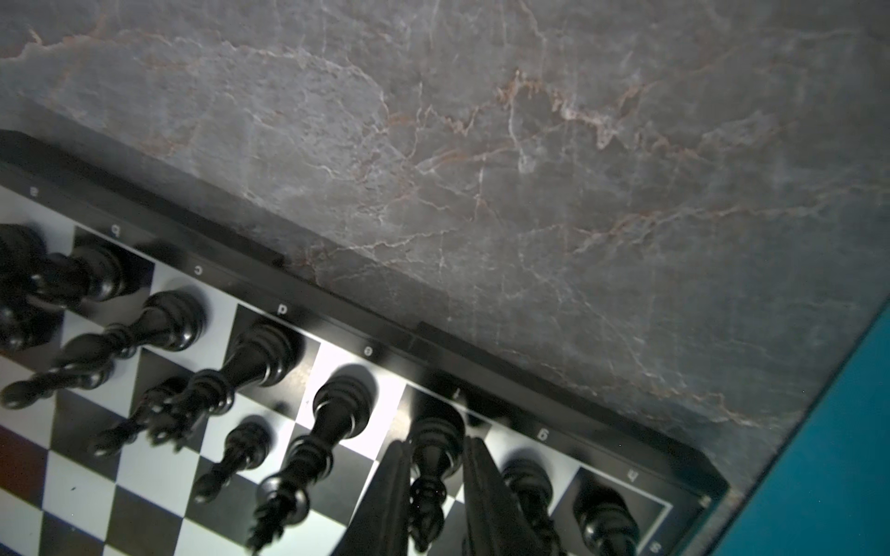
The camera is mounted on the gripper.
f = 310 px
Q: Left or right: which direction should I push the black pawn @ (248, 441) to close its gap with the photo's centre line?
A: right
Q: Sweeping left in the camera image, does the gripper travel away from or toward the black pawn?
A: toward
